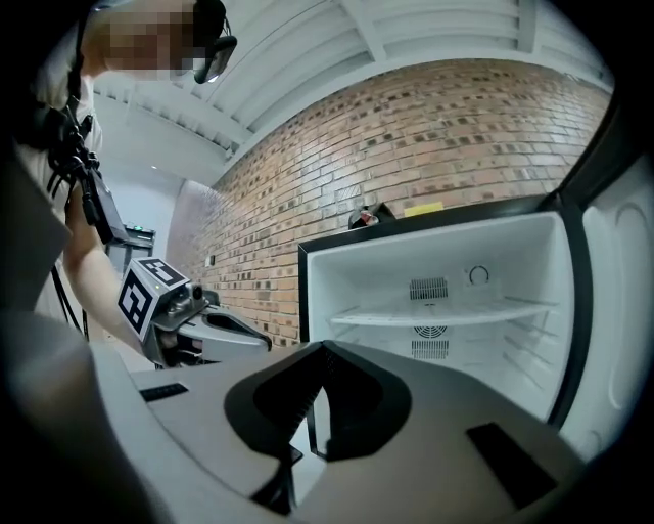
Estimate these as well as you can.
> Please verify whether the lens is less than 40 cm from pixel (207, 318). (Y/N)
Y
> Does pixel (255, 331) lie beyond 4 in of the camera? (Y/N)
Y
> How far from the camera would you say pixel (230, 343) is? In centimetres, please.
14.1
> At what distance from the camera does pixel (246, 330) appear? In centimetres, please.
17.5
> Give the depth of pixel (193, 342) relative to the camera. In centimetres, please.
12.5
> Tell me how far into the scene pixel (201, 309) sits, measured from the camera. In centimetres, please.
17.8
